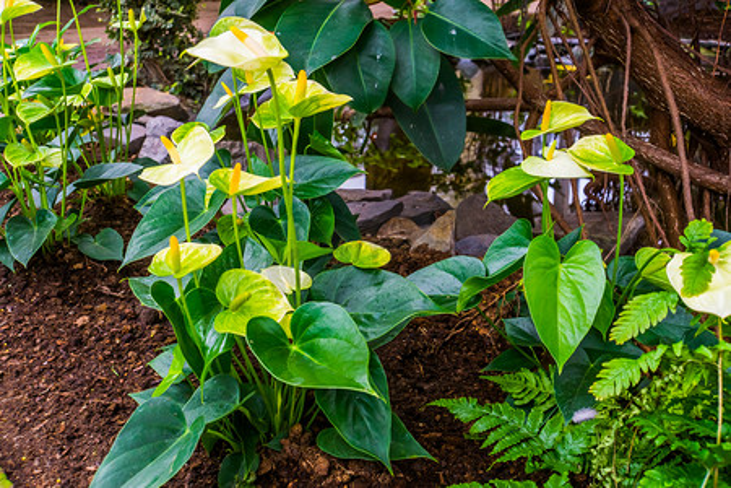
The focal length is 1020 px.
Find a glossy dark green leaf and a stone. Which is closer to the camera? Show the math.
Glossy dark green leaf: at (562, 293), depth ~ 140.5 cm
Stone: at (155, 103), depth ~ 346.1 cm
Depths: 140.5 < 346.1
Answer: glossy dark green leaf
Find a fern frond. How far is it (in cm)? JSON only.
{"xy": [624, 373], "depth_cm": 135.3}
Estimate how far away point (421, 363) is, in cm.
188.5
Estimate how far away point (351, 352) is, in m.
1.343
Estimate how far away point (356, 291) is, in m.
1.571
